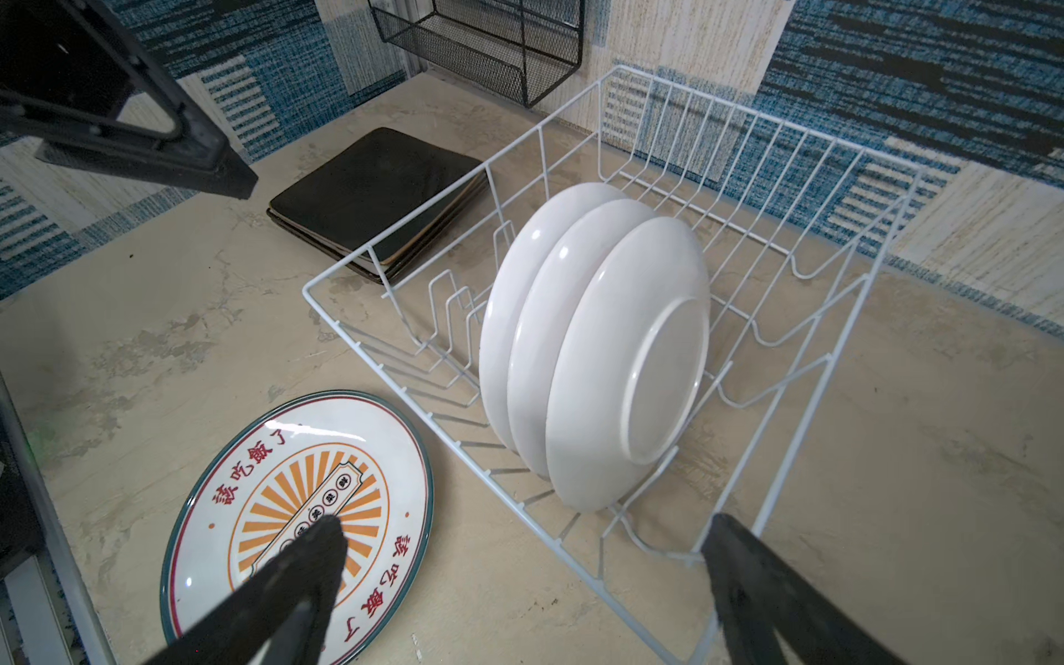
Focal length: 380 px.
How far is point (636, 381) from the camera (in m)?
0.21
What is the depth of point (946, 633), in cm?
25.8
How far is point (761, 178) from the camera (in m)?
0.49
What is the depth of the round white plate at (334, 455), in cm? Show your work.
Real size ≈ 20.1 cm
Edges: (184, 505), (427, 540)
Apparent size = √((427 − 184)² + (540 − 505)²) = 246 px
Depth = focal length × real size / apparent size = 380 × 20.1 / 246 = 31.0 cm
